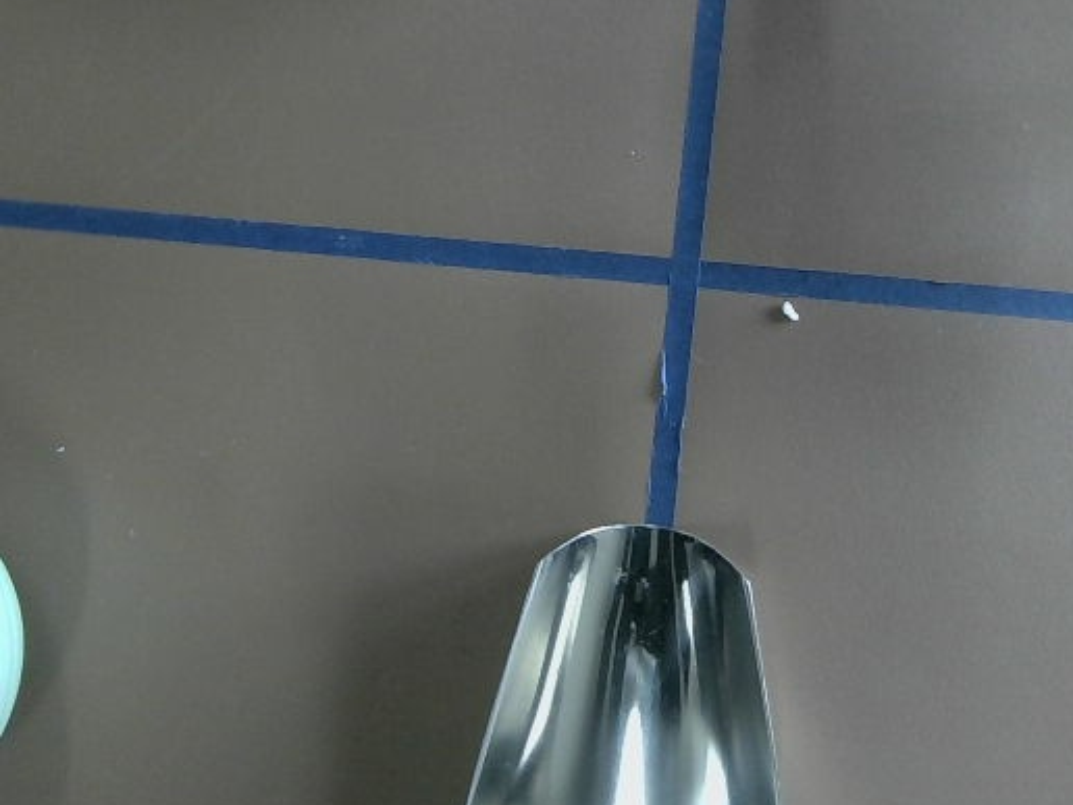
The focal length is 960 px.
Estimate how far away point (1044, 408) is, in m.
0.330
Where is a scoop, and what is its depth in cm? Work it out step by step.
Position in the image: (653, 616)
Edge pixels: (495, 703), (766, 703)
Apparent span = 766 - 495 = 271 px
Real span ≈ 8.7 cm
Depth = focal length × real span / apparent span = 960 × 8.7 / 271 = 30.8 cm
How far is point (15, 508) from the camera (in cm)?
33.9
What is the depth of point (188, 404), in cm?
34.0
